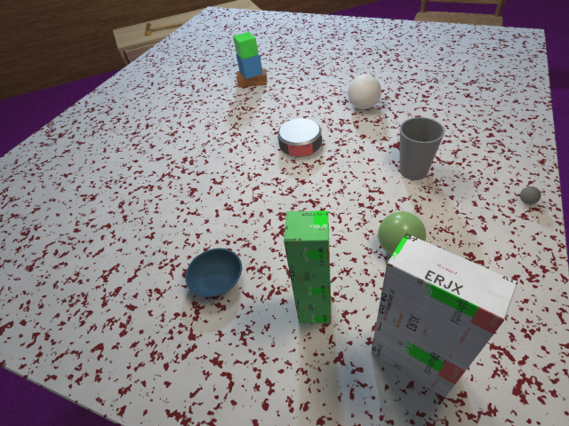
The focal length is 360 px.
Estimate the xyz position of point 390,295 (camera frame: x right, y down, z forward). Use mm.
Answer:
(97, 75, 326)

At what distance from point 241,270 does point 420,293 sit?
284 mm

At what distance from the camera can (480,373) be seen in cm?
41.0

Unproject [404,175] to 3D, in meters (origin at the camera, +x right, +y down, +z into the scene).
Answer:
(0.212, -0.066, 0.630)

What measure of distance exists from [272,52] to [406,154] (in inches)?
23.45

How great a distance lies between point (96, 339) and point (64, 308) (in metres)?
0.081

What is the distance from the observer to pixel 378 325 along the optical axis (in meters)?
0.379

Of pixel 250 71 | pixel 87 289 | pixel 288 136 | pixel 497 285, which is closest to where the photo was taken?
pixel 497 285

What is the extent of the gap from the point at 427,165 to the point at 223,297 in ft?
1.277

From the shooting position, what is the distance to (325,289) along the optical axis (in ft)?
1.334

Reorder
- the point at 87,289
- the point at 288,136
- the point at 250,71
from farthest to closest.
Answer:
the point at 250,71 → the point at 288,136 → the point at 87,289

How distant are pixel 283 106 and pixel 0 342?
644 mm

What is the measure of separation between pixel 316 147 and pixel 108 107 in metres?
0.542

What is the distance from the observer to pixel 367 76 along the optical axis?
0.740 m

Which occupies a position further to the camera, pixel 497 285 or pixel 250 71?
pixel 250 71

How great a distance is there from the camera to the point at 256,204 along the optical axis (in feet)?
2.068

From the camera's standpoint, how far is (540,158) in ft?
2.063

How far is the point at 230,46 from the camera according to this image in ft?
3.500

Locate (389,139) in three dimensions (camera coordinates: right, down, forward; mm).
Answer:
(209, -144, 708)

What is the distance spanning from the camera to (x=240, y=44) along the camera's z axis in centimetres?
81.9

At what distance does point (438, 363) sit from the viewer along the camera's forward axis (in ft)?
1.163

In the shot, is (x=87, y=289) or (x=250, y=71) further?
(x=250, y=71)
